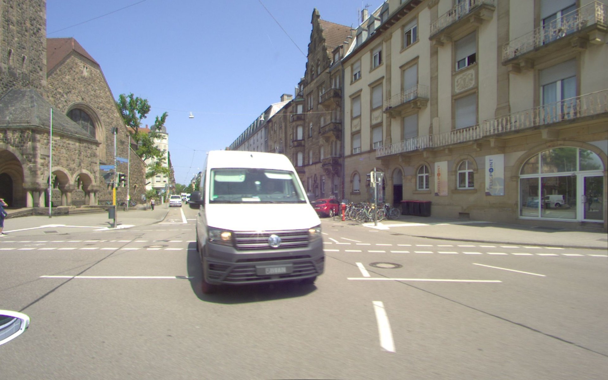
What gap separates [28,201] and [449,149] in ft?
121

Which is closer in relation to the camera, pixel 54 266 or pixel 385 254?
pixel 54 266

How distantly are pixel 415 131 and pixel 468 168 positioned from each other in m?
5.56

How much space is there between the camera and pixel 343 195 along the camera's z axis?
110ft

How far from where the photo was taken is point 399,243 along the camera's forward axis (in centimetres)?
1148

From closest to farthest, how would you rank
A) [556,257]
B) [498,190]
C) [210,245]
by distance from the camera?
[210,245] → [556,257] → [498,190]

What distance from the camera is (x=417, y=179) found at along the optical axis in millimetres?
23361

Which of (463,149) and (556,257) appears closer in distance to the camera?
(556,257)

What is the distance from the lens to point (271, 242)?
461 cm

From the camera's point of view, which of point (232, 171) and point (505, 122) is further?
point (505, 122)

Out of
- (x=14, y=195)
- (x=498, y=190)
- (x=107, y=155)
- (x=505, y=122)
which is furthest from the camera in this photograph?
(x=107, y=155)

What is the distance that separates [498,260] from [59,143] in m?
31.8

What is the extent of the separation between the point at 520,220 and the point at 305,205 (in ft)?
50.3

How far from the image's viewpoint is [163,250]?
949 centimetres

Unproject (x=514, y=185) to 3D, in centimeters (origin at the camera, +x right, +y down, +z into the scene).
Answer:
(1110, -50, 1641)

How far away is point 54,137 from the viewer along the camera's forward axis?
2281 cm

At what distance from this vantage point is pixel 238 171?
6077 millimetres

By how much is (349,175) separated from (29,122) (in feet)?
91.1

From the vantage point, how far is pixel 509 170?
16.7 m

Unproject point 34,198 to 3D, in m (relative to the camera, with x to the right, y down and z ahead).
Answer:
(-21.30, 0.20, 24.55)

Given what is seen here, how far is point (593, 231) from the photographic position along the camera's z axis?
13319 millimetres

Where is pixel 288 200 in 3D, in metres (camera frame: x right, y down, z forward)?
(-0.30, 0.08, 5.75)

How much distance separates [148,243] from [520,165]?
17.8 meters
